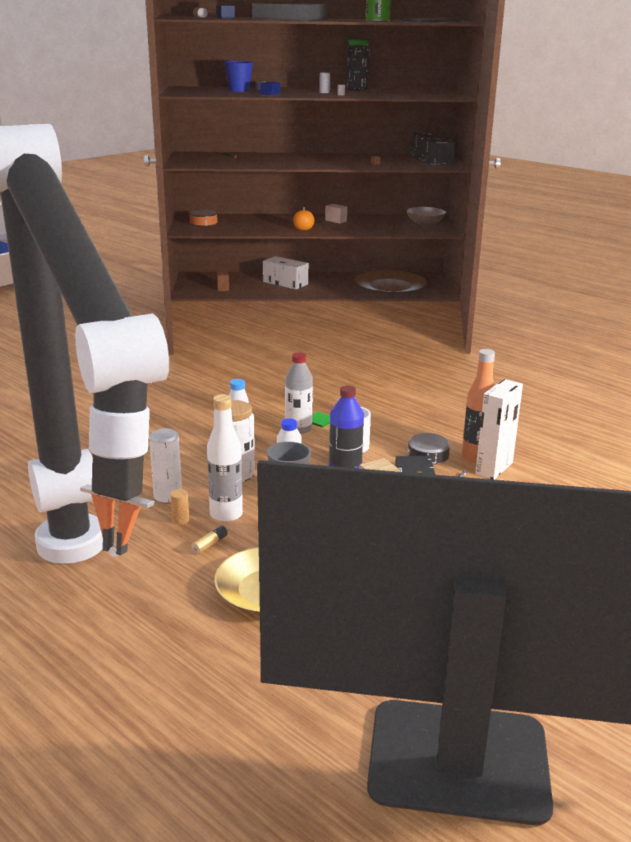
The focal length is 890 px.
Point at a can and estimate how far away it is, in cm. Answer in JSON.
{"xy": [165, 464], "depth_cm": 161.3}
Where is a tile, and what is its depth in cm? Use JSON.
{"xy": [320, 419], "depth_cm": 196.9}
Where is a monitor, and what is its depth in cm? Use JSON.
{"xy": [449, 621], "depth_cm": 101.7}
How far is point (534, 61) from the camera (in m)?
4.81
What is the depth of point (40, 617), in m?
1.35
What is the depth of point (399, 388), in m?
2.14
